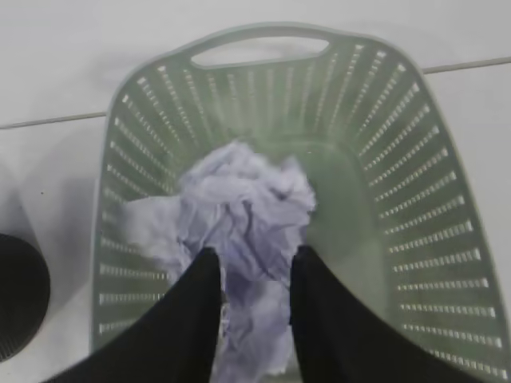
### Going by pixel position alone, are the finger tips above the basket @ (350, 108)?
No.

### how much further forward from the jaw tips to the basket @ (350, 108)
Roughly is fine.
~12 cm.

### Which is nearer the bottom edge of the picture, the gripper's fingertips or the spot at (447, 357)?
The spot at (447, 357).

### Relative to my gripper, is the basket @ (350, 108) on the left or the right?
Right.

